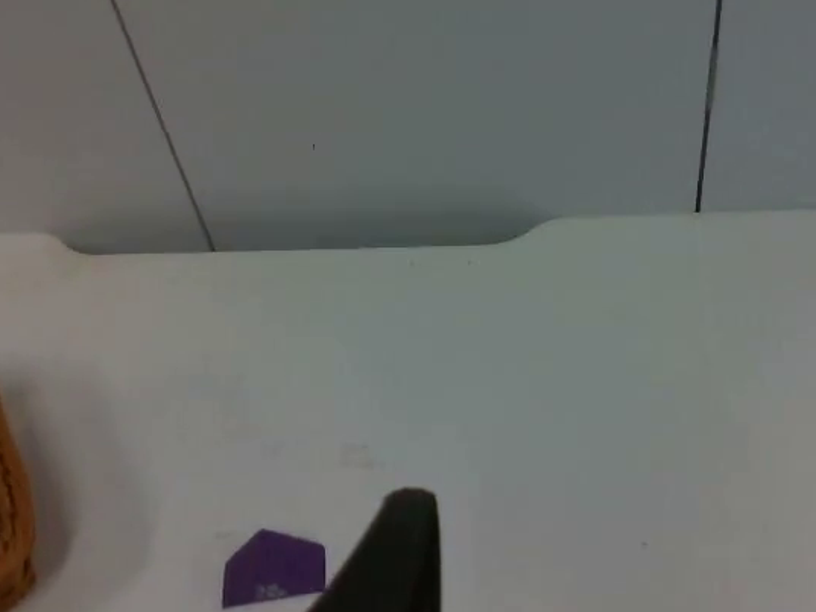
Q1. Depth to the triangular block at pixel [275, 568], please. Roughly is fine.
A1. 0.53 metres

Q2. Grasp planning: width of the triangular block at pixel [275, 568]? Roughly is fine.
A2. 0.06 metres

